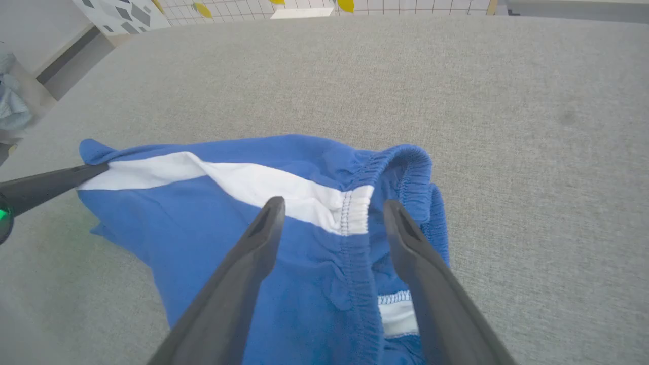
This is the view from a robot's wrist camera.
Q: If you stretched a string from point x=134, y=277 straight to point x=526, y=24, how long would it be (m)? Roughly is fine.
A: 0.46 meters
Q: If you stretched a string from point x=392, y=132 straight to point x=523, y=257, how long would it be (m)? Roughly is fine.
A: 0.13 meters
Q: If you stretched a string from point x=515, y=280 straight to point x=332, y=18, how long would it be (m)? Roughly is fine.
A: 0.37 meters
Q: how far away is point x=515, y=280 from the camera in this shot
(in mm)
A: 144 millimeters
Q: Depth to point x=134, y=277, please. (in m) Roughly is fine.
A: 0.20 meters
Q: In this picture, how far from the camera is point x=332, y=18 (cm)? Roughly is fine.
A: 35 centimeters
